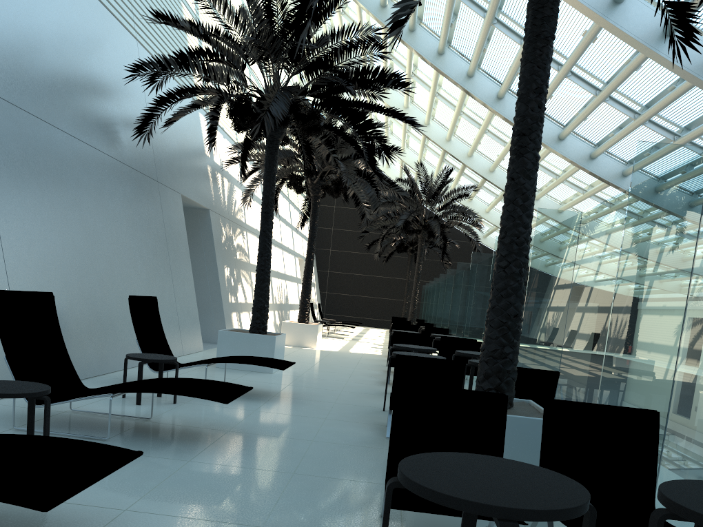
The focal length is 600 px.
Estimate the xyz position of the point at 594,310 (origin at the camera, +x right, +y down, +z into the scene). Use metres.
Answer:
(2.48, 0.48, 6.16)

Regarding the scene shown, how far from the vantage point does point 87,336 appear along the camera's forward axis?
7.99 m

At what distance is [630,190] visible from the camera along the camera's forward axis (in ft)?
14.3

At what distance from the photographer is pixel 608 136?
15.2m

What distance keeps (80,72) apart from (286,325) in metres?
8.46

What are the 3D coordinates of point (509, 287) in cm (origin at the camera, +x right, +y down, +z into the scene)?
(125, 19, 480)

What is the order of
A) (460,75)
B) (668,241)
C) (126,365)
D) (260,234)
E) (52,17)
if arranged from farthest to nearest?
(460,75), (260,234), (52,17), (126,365), (668,241)

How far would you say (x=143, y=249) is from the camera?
34.2 ft

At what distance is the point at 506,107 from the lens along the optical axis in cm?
1666

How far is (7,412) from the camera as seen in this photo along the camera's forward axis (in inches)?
216

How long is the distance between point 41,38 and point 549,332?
740cm

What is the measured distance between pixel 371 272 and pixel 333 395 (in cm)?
2705

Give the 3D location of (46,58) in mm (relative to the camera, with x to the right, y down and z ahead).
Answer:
(-3948, -2603, 8401)

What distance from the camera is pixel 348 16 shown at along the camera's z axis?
20.4 meters

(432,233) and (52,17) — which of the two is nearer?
(52,17)

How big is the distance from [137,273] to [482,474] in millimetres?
8870

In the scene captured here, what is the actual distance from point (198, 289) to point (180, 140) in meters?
3.45

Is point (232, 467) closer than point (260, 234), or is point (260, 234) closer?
point (232, 467)

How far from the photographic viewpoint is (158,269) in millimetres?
10973

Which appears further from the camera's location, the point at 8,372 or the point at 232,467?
the point at 8,372

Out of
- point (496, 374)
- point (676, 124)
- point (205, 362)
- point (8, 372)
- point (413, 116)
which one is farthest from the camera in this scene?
point (413, 116)

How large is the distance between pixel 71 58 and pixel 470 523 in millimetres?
8932

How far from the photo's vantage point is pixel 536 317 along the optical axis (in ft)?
23.3
